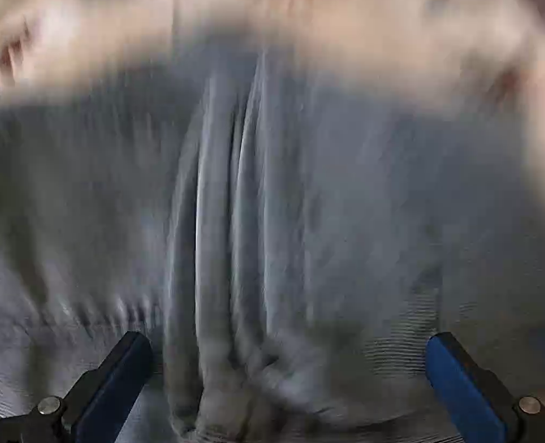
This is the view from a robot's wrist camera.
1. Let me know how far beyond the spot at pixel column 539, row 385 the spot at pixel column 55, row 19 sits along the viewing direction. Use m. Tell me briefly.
0.103 metres more distance.
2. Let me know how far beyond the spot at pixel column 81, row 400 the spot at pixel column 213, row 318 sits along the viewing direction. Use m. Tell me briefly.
0.052 metres more distance.
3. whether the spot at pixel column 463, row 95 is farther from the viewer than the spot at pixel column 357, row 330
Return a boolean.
True
